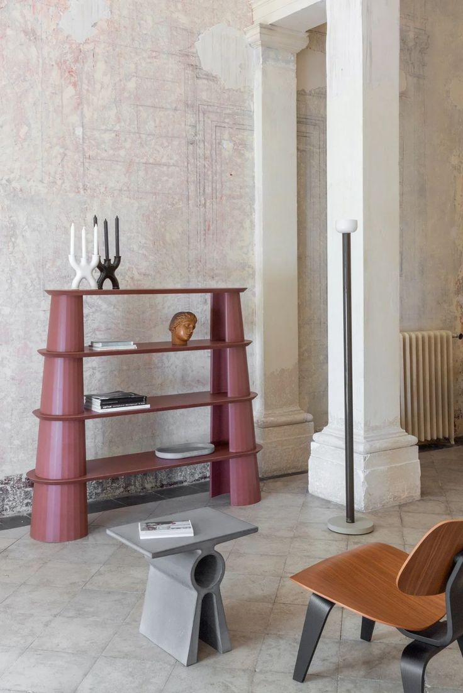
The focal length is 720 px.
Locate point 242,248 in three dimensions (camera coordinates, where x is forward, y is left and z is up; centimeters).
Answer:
(561, -9, 77)

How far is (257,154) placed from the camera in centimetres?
561

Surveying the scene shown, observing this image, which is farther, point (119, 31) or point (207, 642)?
point (119, 31)

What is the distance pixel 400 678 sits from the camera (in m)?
2.68

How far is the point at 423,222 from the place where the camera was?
21.7 ft

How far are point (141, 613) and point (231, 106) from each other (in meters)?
3.82

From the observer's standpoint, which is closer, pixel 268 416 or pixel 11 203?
pixel 11 203

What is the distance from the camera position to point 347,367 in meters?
4.23

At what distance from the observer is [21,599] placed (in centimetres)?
342

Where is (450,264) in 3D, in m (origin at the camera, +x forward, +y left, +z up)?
(6.81, -2.07, 0.77)

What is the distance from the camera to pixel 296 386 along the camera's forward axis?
19.2 feet

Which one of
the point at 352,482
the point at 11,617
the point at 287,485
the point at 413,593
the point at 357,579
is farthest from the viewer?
the point at 287,485

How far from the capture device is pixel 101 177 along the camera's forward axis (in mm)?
4934

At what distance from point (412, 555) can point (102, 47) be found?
410 centimetres

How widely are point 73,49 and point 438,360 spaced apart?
3.98 meters

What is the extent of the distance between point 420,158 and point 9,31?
12.2ft

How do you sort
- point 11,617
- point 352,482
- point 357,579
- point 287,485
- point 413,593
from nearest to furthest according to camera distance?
point 413,593 → point 357,579 → point 11,617 → point 352,482 → point 287,485

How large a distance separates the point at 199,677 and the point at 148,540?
0.54 metres

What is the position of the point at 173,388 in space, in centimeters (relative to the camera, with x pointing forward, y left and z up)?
(534, 43, -31)

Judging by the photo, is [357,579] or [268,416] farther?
[268,416]

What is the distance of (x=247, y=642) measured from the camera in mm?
2971

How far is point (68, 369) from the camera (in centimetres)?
423

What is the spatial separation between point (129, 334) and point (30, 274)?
807 millimetres
